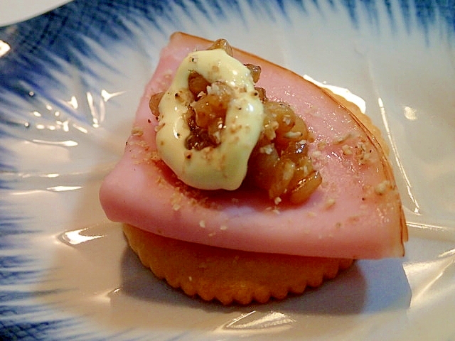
Operator: How far does the mayonnaise swirl near 233,131 lie from the point of view of this shot (millimeters)? Just the number.
Robot: 131
Operator: Ignore everything else; how wide is the mayonnaise swirl near 233,131 (millimeters)? Just the number.
Robot: 17
Operator: Wider than 39 millimeters? I mean the chunky miso topping near 231,127. (yes/no)
Robot: No
Operator: what depth is the pink ham near 249,212 at
Measure in millimeters. Just the number.
Robot: 138
Operator: Give the depth of the golden baked cracker near 229,269 relative to the camera. Measure in millimeters. Just the number.
Robot: 145
